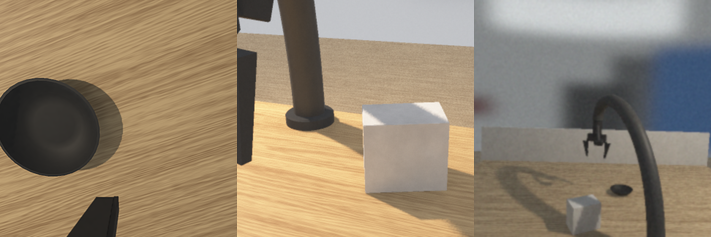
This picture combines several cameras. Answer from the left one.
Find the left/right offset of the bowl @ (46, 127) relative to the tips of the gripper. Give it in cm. Close to 14.9cm left.
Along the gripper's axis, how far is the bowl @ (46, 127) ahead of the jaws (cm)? 17.4cm forward.
